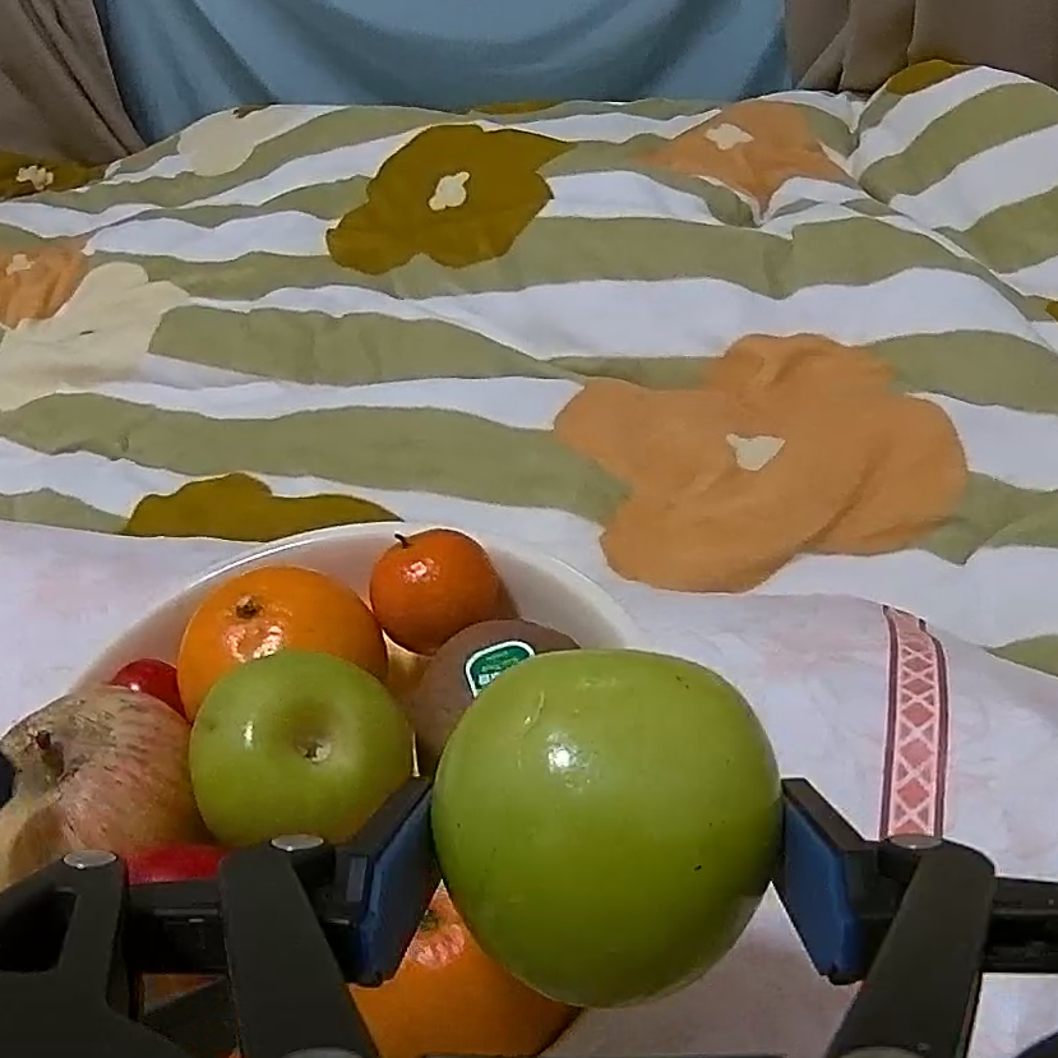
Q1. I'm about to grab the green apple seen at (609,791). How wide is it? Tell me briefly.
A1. Probably around 1.8 inches.

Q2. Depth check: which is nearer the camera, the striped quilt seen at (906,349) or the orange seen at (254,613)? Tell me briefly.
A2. The orange is the nearer one.

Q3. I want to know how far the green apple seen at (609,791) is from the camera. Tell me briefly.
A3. It's roughly 4.5 inches from the lens.

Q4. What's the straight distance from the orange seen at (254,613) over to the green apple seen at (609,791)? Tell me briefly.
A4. Looks like 6.4 inches.

